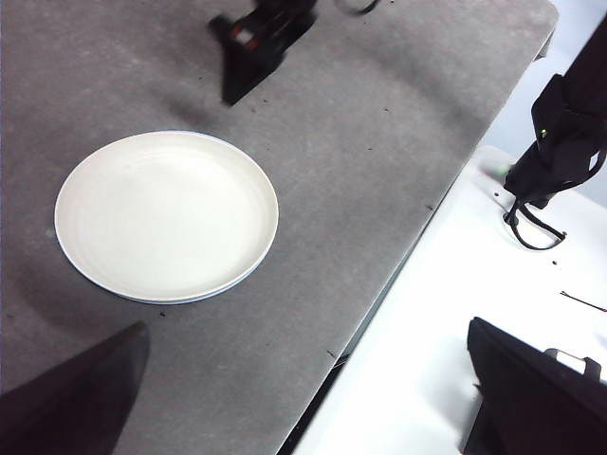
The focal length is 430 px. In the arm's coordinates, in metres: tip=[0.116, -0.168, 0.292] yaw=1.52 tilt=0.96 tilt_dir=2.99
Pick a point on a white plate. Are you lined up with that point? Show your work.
White plate: at (165, 216)
Where the gripper would land, going straight down: below the picture
Gap right in the picture ≈ -0.114 m
Gap up in the picture ≈ 0.213 m
Picture right, in the arm's axes = (cos(yaw), sin(yaw)) = (cos(1.52), sin(1.52)) = (0.051, 0.999)
Picture up, in the arm's axes = (-sin(yaw), cos(yaw)) = (-0.999, 0.051)
Move = gap right × picture right + gap up × picture up = -0.114 × (0.051, 0.999) + 0.213 × (-0.999, 0.051) = (-0.219, -0.103) m
New position = tip + move = (0.116, -0.168) + (-0.219, -0.103) = (-0.103, -0.271) m
Length of the move = √((-0.219)² + (-0.103)²) = 0.242 m
Lined up (within 0.02 m)? 0.242 ≥ 0.02, so no
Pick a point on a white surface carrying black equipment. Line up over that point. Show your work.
White surface carrying black equipment: at (555, 143)
Where the gripper would land, going straight down: below the picture
Gap right in the picture ≈ 0.280 m
Gap up in the picture ≈ 0.281 m
Picture right, in the arm's axes = (cos(yaw), sin(yaw)) = (cos(1.52), sin(1.52)) = (0.051, 0.999)
Picture up, in the arm's axes = (-sin(yaw), cos(yaw)) = (-0.999, 0.051)
Move = gap right × picture right + gap up × picture up = 0.280 × (0.051, 0.999) + 0.281 × (-0.999, 0.051) = (-0.266, 0.294) m
New position = tip + move = (0.116, -0.168) + (-0.266, 0.294) = (-0.150, 0.126) m
Length of the move = √((-0.266)² + 0.294²) = 0.396 m
Lined up before the move (within 0.02 m)? 0.396 ≥ 0.02, so no
